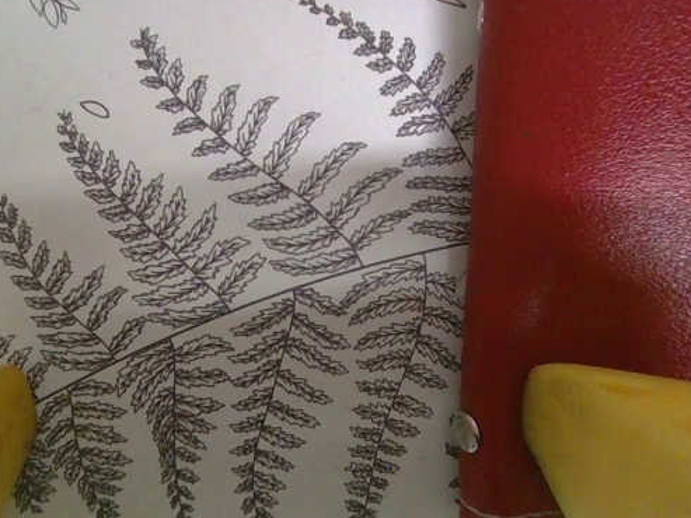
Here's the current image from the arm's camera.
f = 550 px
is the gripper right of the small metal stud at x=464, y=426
No.

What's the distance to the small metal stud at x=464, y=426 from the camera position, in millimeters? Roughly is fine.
Approximately 96 millimeters.

